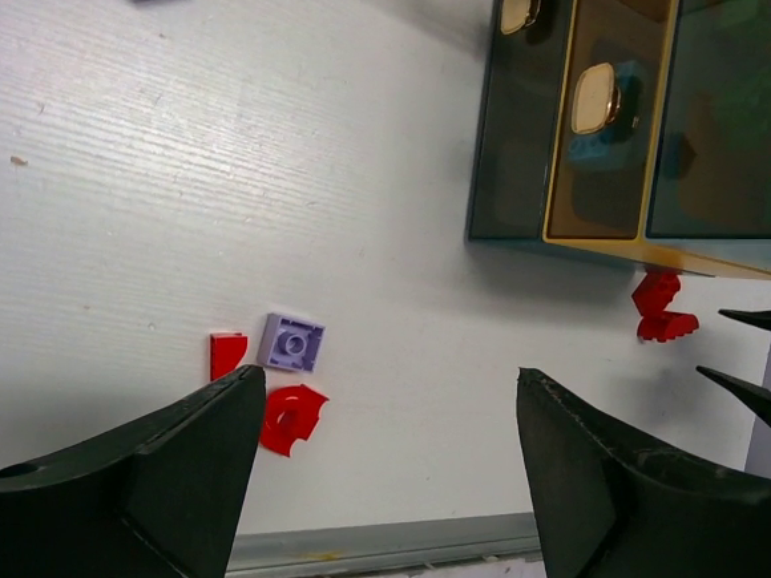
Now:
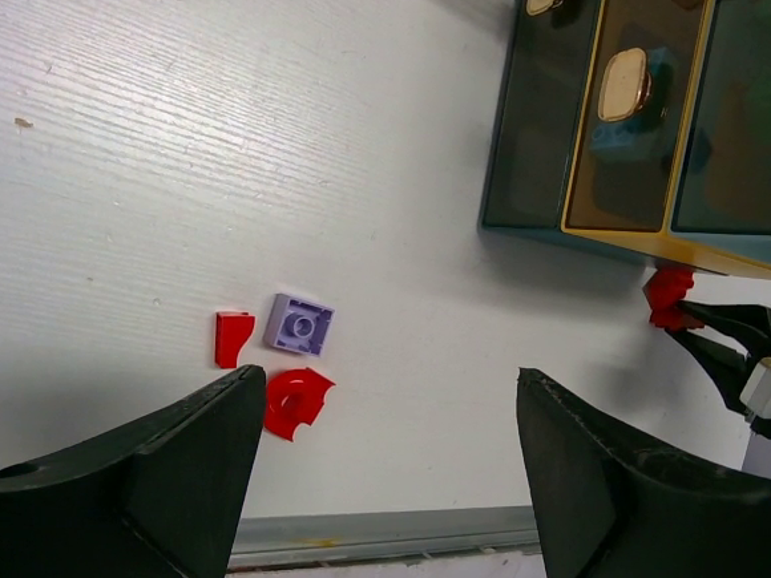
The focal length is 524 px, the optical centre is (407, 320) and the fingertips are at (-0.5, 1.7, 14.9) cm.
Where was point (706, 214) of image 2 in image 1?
[682, 220]
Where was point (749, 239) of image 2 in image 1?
[721, 243]
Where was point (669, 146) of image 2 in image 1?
[642, 156]
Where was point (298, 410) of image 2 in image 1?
[293, 426]
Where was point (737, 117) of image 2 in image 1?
[703, 126]
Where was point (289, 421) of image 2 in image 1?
[285, 438]
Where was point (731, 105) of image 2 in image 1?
[698, 115]
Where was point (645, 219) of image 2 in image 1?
[622, 227]
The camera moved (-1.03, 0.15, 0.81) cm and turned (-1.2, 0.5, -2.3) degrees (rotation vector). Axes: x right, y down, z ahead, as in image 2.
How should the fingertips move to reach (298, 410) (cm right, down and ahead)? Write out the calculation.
Same point in image 1: (293, 426)
Lens distortion: small
Corrected for the turn = (293, 426) rotated by (1.2, -0.5, 2.3) degrees = (285, 410)
Parallax in x = 285 − 298 = -13 px
Pixels from centre = 285 − 407 = -122 px
Depth = (focal length × move right − pixels from centre × move ahead) / parallax = (524 × (-1.03) − (-122) × 0.81) / (-13) = (-539.72 − (-98.82)) / (-13) = -440.9 / (-13) = 33.9 cm
Right of the camera = (x − centre x) × depth / focal length = (298 − 407) × 33.9 / 524 = -7.1 cm
Down from the camera = (y − centre y) × depth / focal length = (410 − 320) × 33.9 / 524 = 5.8 cm
Offset = (right, down, depth) − fingertips = (-7.1, 5.8, 33.9) − (-0.5, 1.7, 14.9) = (-6.6, 4.1, 19.0) cm
If I closed now, would that point be between the fingertips? no
